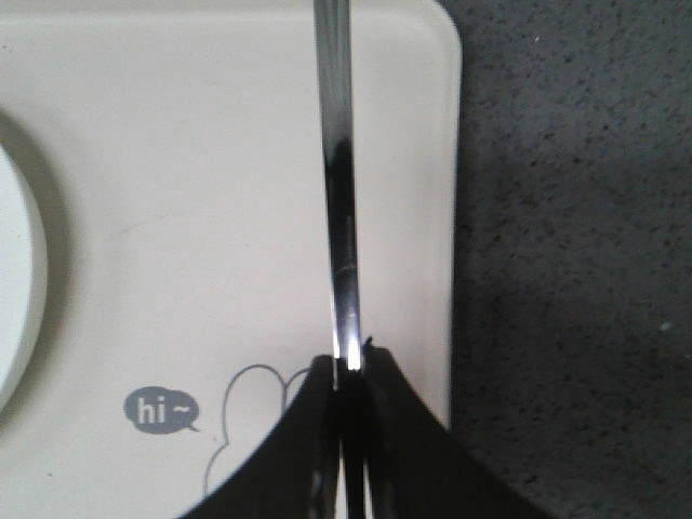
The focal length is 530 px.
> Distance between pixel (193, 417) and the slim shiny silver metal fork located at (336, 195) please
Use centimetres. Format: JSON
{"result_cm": 14.6}
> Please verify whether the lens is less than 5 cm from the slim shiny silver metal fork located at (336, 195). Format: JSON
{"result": false}
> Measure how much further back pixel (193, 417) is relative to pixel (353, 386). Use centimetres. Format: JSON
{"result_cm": 10.7}
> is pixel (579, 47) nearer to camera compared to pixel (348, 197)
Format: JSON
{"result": false}
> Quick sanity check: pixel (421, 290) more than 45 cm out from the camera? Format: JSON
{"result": false}
